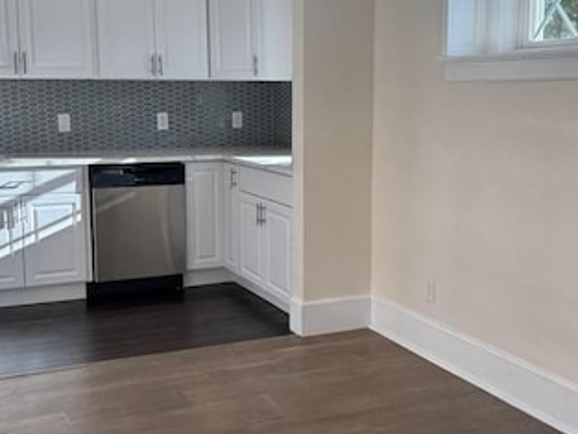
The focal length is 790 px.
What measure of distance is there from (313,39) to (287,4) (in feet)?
4.70

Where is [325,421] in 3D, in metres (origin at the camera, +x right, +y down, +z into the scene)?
(0.15, 0.81, 3.14)

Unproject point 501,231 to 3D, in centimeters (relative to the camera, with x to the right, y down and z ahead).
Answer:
(90, 6, 333)

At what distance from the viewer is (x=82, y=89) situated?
5.48 m

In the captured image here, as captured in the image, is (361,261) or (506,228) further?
(361,261)

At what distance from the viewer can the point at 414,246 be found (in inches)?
155

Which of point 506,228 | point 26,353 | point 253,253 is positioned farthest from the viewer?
point 253,253

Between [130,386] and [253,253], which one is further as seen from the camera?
[253,253]

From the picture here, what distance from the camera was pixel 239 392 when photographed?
3.44m

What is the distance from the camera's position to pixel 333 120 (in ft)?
13.5

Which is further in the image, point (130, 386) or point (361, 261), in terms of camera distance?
point (361, 261)

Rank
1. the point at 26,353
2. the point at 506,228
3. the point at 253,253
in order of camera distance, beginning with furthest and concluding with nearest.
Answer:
the point at 253,253 > the point at 26,353 > the point at 506,228

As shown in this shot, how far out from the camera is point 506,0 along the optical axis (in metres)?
3.38

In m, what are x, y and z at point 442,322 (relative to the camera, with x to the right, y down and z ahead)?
(0.73, 0.50, 3.75)

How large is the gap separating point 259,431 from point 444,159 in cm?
150

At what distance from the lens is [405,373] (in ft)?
11.9

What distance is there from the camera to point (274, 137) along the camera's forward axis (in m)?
6.01

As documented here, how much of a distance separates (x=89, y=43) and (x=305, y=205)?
6.35 feet

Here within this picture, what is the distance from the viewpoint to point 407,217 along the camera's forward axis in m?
3.98

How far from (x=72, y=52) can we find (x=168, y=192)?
1.07 metres

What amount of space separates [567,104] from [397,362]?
1.51 metres

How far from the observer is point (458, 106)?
352 centimetres

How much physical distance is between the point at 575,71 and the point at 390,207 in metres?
1.45
